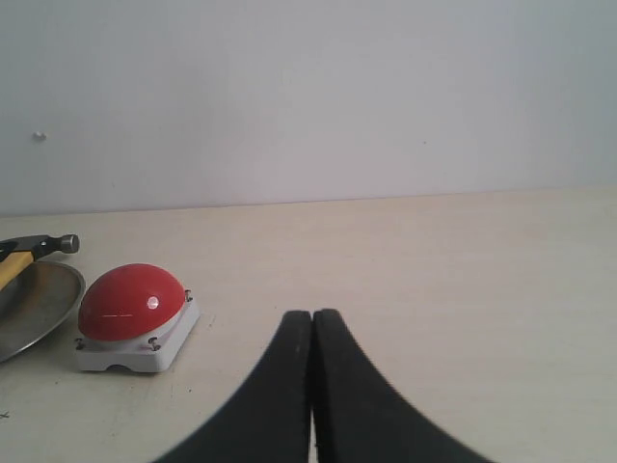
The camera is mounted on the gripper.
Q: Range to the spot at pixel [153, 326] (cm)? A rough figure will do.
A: About 40 centimeters.
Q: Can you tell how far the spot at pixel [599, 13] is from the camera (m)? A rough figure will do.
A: It's about 0.57 meters away.
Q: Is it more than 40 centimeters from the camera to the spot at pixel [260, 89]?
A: Yes
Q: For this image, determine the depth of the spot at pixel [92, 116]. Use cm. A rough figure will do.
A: Approximately 67 centimeters.
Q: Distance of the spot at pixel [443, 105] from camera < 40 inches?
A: Yes
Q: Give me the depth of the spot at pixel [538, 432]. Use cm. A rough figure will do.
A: It's roughly 33 centimeters from the lens.
